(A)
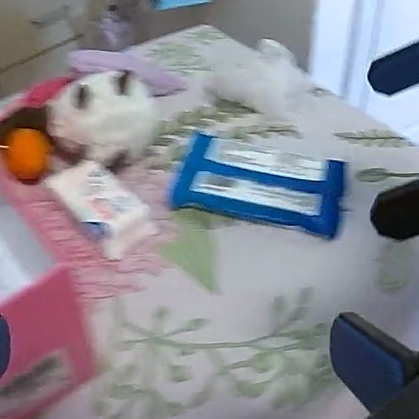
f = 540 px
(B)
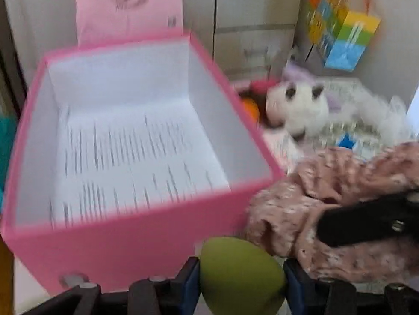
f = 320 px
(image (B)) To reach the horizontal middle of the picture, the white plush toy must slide left.
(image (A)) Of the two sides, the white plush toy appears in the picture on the left.
